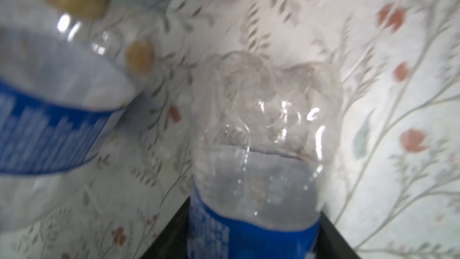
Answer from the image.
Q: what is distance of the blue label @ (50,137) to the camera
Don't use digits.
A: seven centimetres
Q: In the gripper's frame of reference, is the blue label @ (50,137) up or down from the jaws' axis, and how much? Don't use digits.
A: four centimetres up
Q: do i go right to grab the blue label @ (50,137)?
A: nope
